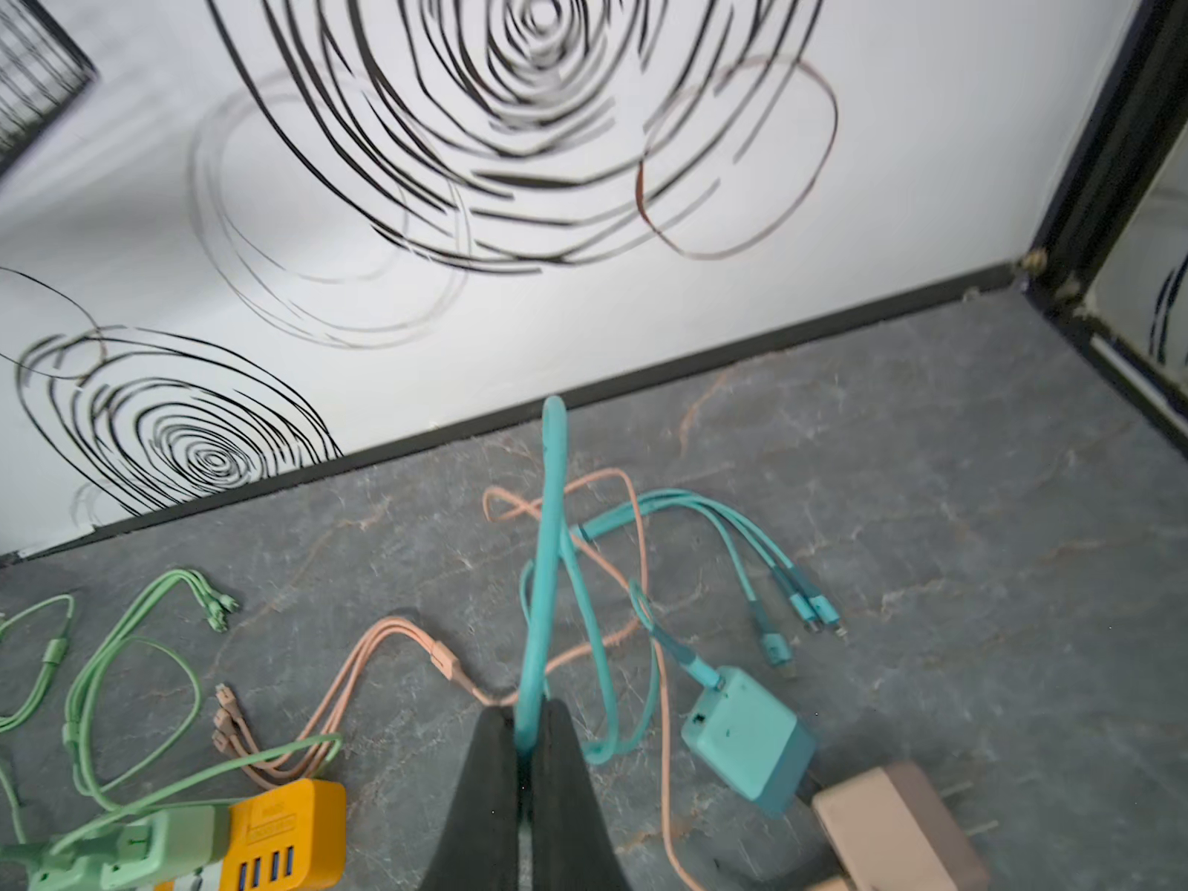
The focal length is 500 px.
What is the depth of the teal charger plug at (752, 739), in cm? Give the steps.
Physical size ≈ 4.3 cm
Opposite edges: (721, 778), (782, 703)
Apparent size = √((782 − 721)² + (778 − 703)²) = 97 px
Distance = focal length × physical size ÷ apparent size = 500 × 4.3 ÷ 97 = 22.2 cm
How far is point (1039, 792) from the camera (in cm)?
21.0
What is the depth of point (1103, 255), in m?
0.34
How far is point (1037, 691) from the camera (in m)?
0.23
